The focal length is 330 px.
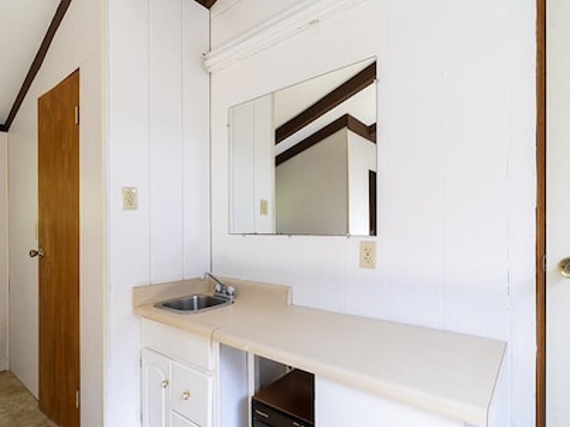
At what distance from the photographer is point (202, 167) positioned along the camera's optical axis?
195 centimetres

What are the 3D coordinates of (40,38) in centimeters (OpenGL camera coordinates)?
(-154, 109, -212)

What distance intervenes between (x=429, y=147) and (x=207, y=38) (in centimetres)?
153

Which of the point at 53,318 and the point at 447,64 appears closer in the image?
the point at 447,64

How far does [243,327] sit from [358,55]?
3.99 feet

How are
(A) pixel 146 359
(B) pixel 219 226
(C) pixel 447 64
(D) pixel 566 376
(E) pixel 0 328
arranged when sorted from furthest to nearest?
(E) pixel 0 328 → (B) pixel 219 226 → (A) pixel 146 359 → (C) pixel 447 64 → (D) pixel 566 376

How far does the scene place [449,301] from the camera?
116cm

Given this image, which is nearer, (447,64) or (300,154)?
(447,64)

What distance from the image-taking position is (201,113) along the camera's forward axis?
1.98m

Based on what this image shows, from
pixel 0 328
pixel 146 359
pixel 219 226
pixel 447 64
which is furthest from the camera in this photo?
pixel 0 328

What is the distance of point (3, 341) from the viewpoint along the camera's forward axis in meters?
2.59

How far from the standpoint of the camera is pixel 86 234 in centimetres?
165

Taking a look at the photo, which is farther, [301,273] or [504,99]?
[301,273]

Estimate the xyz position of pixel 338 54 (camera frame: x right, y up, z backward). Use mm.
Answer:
(236, 693, -1495)

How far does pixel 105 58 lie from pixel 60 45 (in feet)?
2.18

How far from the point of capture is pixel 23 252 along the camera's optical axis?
2.38m

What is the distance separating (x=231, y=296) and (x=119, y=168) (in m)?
0.84

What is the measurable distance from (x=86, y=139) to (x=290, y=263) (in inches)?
47.9

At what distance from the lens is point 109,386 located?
150 centimetres

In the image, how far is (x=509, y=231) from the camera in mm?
1071

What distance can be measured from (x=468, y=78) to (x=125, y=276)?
1.66 m

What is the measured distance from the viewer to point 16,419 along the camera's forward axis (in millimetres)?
1913

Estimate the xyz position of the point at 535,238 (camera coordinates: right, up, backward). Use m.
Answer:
(0.79, -0.08, -1.04)
